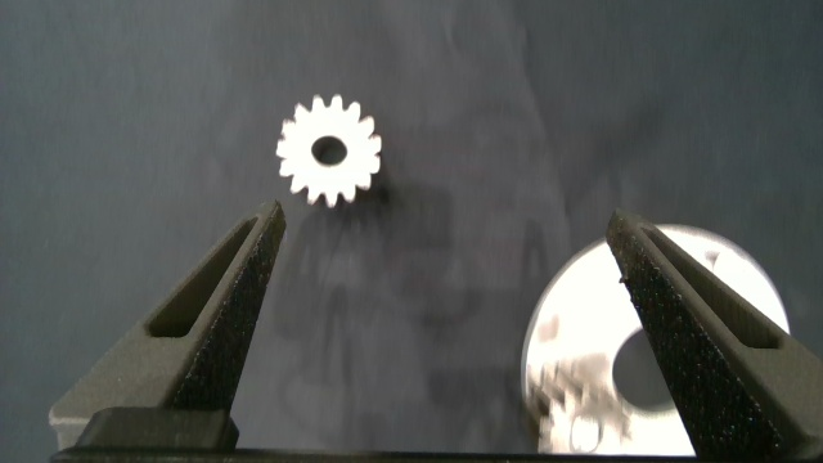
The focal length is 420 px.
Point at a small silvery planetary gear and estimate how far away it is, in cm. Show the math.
Location: (329, 142)
Edges: (277, 151), (379, 151)
Apparent size = 379 − 277 = 102 px
True size ≈ 4.2 cm
Distance = focal length × true size ÷ apparent size = 420 × 4.2 ÷ 102 = 17.3 cm
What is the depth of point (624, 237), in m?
0.12
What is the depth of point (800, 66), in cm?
20.9
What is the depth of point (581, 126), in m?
0.20
